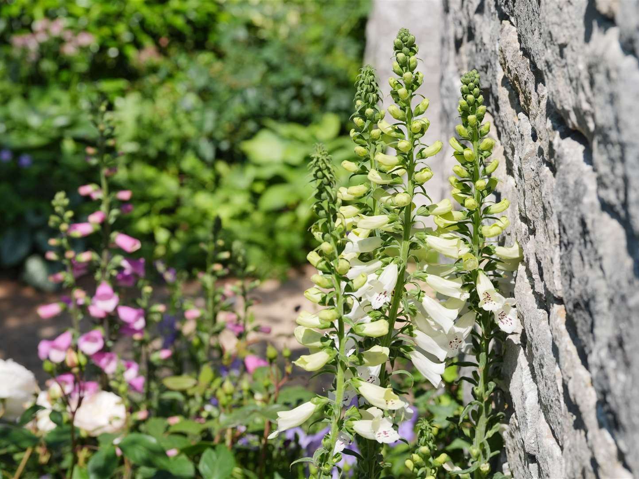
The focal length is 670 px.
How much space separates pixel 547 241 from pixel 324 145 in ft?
1.50

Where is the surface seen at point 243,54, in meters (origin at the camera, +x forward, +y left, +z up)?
(5.51, 0.62, 1.53)

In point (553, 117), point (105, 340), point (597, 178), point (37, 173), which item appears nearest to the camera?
point (597, 178)

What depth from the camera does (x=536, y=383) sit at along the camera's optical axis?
4.51 feet

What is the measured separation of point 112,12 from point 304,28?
1.68 meters

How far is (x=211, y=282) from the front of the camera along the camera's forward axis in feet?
7.45

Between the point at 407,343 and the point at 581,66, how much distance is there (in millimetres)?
646

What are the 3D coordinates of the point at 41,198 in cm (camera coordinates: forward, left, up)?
(467, 195, 29)

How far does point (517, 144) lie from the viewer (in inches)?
61.1

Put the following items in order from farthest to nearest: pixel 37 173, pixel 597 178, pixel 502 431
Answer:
pixel 37 173, pixel 502 431, pixel 597 178

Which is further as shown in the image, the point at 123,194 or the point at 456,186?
the point at 123,194

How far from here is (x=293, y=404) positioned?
1953mm

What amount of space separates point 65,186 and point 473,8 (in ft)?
11.1

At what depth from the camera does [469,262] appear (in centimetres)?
139

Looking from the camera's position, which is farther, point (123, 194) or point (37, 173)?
point (37, 173)

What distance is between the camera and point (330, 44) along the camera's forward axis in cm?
568

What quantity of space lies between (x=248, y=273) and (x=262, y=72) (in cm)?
339

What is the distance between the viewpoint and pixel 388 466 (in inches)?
60.5

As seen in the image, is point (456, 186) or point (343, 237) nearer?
point (343, 237)

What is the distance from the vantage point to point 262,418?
183cm

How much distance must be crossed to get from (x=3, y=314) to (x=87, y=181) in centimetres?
107

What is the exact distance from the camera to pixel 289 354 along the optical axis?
1.92m

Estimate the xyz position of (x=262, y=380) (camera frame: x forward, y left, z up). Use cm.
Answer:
(207, 17, -44)
